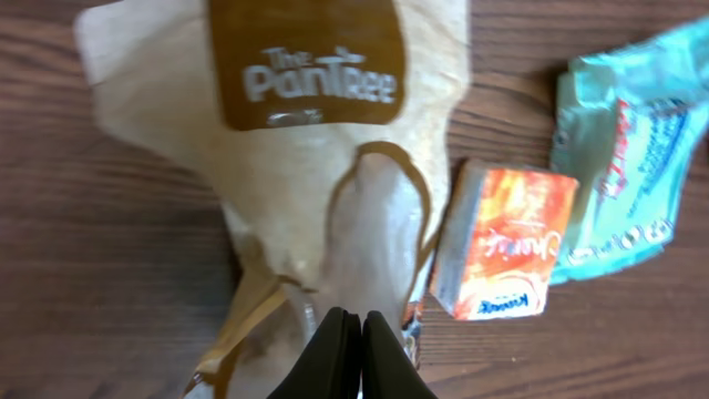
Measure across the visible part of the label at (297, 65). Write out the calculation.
Actual span ≈ 7.8 cm
Endpoints: (214, 65), (404, 65)
Span in pixels = 404 - 214 = 190 px
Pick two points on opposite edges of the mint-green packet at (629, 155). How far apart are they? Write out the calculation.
Actual span ≈ 10.9 cm
Endpoints: (629, 47), (629, 265)
Span in pixels = 265 - 47 = 218 px
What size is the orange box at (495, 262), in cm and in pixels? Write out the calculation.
Actual span ≈ 7.3 cm
Endpoints: (482, 318), (519, 169)
Span in pixels = √((519 - 482)² + (318 - 169)²) = 154 px
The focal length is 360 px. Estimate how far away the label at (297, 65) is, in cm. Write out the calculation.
Depth = focal length × actual span / span in pixels = 360 × 7.8 / 190 = 14.8 cm
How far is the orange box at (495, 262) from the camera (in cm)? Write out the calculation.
Depth = focal length × actual span / span in pixels = 360 × 7.3 / 154 = 17.1 cm
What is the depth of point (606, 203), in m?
0.16
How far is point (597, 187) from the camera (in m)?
0.16
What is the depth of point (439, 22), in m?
0.16
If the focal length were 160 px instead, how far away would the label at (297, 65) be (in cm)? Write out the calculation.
Depth = focal length × actual span / span in pixels = 160 × 7.8 / 190 = 6.6 cm
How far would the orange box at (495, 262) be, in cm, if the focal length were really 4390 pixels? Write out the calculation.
Depth = focal length × actual span / span in pixels = 4390 × 7.3 / 154 = 208.1 cm
